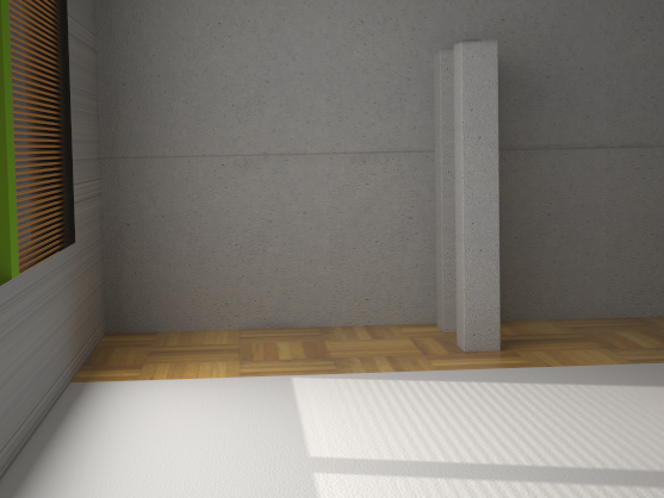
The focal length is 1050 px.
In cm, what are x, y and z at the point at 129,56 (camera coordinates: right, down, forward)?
(-124, -118, 639)

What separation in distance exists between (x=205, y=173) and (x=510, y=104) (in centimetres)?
196

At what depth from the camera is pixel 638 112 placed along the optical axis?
670cm

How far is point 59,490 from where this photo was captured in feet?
11.6

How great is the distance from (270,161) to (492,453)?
121 inches

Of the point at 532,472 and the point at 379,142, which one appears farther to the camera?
the point at 379,142

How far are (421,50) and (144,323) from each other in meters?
2.42

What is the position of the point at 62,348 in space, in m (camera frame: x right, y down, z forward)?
(-1.27, 0.47, 4.95)

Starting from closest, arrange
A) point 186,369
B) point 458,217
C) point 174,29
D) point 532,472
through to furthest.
point 532,472, point 186,369, point 458,217, point 174,29

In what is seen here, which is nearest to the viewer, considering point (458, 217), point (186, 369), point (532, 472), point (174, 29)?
point (532, 472)

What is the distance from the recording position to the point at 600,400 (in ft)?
15.3

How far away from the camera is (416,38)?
6.53 metres

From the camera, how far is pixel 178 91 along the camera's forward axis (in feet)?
21.1

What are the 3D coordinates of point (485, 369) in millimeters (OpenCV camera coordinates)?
(768, 604, 5321)

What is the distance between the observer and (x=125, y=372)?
5392 mm

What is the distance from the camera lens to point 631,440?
4050 millimetres

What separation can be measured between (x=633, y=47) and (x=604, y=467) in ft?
12.1

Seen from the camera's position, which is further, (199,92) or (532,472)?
(199,92)

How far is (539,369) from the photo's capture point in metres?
5.31

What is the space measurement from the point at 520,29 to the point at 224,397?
3.18 m

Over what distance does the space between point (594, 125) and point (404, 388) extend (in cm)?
261

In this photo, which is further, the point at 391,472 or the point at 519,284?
the point at 519,284

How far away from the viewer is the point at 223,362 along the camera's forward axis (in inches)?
220
